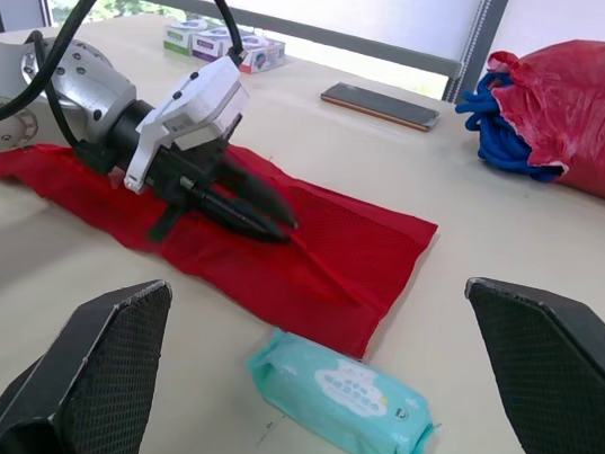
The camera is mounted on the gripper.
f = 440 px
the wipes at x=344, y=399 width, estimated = 4.5 cm
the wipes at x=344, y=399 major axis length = 9.8 cm
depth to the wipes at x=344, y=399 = 22.4 cm
